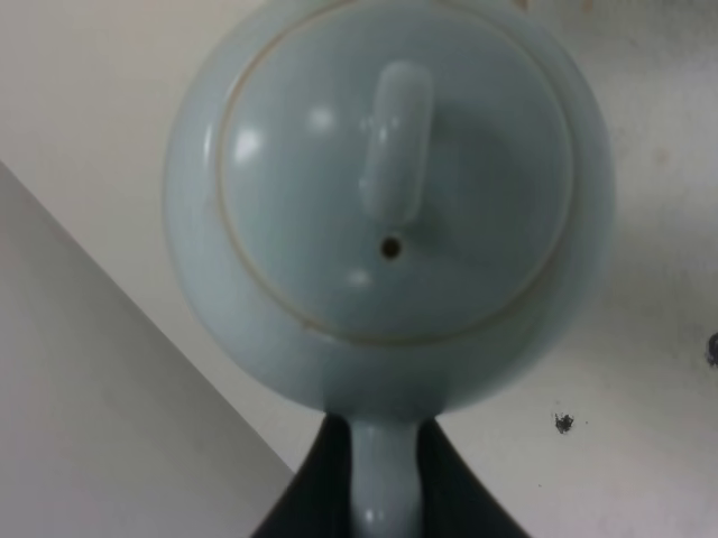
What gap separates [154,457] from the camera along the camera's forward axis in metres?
0.418

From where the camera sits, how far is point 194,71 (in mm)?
274

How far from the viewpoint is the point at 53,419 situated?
15.92 inches

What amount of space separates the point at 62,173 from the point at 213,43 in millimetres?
161

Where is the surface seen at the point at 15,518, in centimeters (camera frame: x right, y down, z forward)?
(-19.4, 13.6, 37.9)

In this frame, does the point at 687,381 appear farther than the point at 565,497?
No

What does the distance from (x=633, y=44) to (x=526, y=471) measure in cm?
18.5

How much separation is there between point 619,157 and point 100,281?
1.066ft

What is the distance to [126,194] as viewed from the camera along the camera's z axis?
0.351 metres

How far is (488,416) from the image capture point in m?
0.287

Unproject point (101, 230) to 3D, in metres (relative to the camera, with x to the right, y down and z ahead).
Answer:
(-0.148, -0.024, 0.385)

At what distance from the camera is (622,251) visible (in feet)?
0.697

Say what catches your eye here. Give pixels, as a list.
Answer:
- pale blue teapot [387, 191]

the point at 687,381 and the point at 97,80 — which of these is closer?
the point at 687,381

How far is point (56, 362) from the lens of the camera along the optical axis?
41.5cm

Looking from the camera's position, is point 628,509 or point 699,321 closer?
point 699,321

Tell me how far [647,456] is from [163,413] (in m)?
0.290

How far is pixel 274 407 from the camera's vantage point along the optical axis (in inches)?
15.16
